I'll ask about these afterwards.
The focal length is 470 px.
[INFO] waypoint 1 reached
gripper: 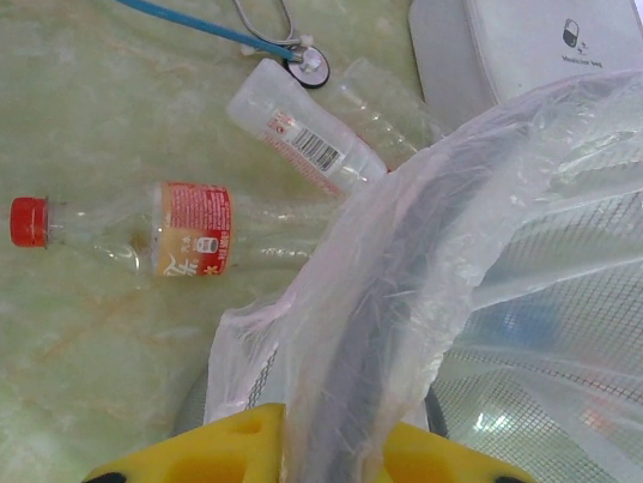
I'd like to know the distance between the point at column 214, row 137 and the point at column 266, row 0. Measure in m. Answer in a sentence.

As the crow flies, the point at column 214, row 137 to the point at column 266, row 0 is 0.160 meters.

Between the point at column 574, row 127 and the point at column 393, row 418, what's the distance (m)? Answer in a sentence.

The point at column 574, row 127 and the point at column 393, row 418 sit about 0.069 meters from each other.

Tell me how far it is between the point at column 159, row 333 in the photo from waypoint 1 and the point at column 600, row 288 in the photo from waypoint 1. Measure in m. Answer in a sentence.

From the point at column 159, row 333 in the photo from waypoint 1 to the point at column 600, row 288 in the photo from waypoint 1 it is 0.261 meters.

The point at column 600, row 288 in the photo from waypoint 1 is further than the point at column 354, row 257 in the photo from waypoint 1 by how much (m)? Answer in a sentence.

From the camera, the point at column 600, row 288 in the photo from waypoint 1 is more distant than the point at column 354, row 257 in the photo from waypoint 1 by 0.103 meters.

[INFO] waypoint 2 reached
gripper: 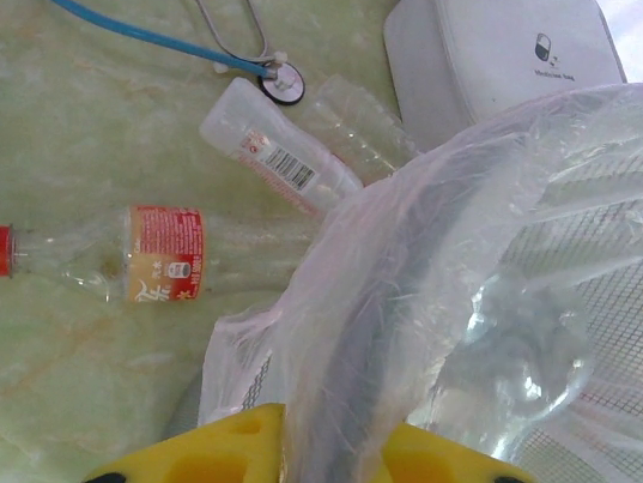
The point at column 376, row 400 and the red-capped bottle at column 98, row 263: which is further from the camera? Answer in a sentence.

Of the point at column 376, row 400 and the red-capped bottle at column 98, row 263, the more distant from the viewpoint is the red-capped bottle at column 98, row 263.

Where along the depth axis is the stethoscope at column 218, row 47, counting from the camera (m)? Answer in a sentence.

The range from the camera to the stethoscope at column 218, row 47 is 0.418 meters.

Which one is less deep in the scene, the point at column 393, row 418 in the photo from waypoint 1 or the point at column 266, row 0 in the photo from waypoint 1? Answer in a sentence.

Weighing the point at column 393, row 418 in the photo from waypoint 1 against the point at column 266, row 0 in the photo from waypoint 1 for camera distance, the nearer is the point at column 393, row 418 in the photo from waypoint 1.

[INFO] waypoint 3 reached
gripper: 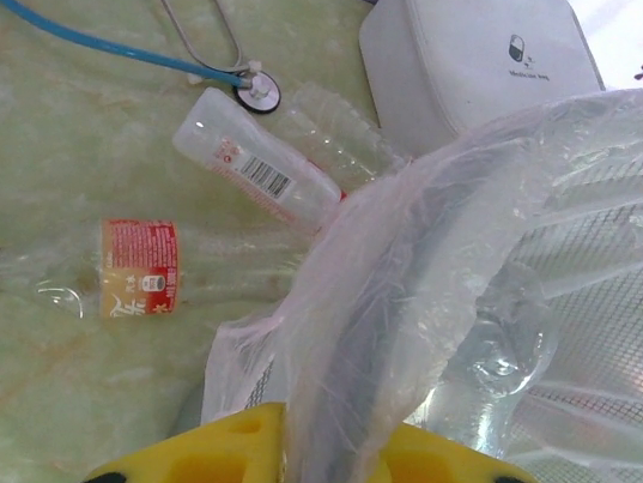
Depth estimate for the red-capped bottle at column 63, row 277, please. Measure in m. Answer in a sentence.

From the lens, the red-capped bottle at column 63, row 277 is about 0.305 meters away.

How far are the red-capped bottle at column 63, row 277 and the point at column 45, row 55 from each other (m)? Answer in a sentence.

The point at column 45, row 55 lies at a distance from the red-capped bottle at column 63, row 277 of about 0.181 meters.

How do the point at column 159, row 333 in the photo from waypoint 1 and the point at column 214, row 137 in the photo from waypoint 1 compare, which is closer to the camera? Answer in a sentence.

Of the point at column 159, row 333 in the photo from waypoint 1 and the point at column 214, row 137 in the photo from waypoint 1, the shallower in depth is the point at column 159, row 333 in the photo from waypoint 1.

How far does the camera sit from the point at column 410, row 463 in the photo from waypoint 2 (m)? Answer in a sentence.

From where the picture was taken, the point at column 410, row 463 in the photo from waypoint 2 is about 0.070 meters away.

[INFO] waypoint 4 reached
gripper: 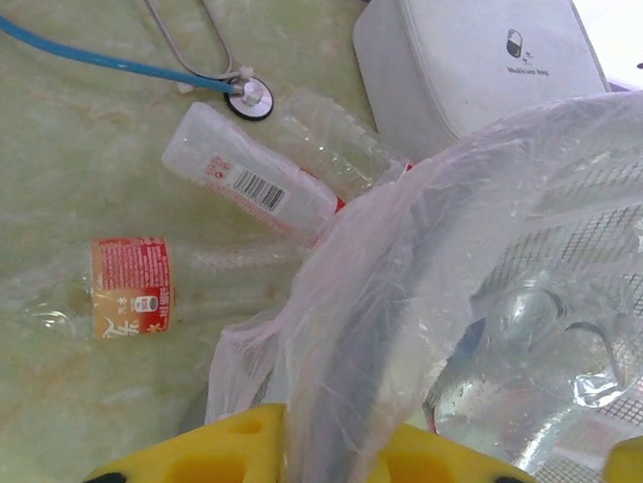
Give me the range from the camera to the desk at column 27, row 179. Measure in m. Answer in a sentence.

The camera is separated from the desk at column 27, row 179 by 0.322 meters.

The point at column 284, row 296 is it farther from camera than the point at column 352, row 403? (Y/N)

Y

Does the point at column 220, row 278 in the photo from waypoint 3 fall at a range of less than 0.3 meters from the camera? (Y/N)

N

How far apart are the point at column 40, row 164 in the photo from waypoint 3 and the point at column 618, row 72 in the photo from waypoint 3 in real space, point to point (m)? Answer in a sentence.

Measured point to point, the point at column 40, row 164 in the photo from waypoint 3 and the point at column 618, row 72 in the photo from waypoint 3 are 0.762 meters apart.

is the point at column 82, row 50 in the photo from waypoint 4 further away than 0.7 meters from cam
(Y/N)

N

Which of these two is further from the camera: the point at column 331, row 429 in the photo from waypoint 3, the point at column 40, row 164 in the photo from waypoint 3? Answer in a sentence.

Of the point at column 331, row 429 in the photo from waypoint 3 and the point at column 40, row 164 in the photo from waypoint 3, the one with the larger depth is the point at column 40, row 164 in the photo from waypoint 3.

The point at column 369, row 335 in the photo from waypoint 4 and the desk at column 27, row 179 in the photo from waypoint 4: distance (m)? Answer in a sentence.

The desk at column 27, row 179 in the photo from waypoint 4 lies at a distance from the point at column 369, row 335 in the photo from waypoint 4 of about 0.334 meters.

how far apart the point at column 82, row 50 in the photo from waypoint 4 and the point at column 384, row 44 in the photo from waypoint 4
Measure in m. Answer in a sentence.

The Euclidean distance from the point at column 82, row 50 in the photo from waypoint 4 to the point at column 384, row 44 in the photo from waypoint 4 measures 0.268 meters.

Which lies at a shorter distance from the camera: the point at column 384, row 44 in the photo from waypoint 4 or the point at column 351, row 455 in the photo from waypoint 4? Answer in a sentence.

For the point at column 384, row 44 in the photo from waypoint 4 versus the point at column 351, row 455 in the photo from waypoint 4, closer to the camera is the point at column 351, row 455 in the photo from waypoint 4.

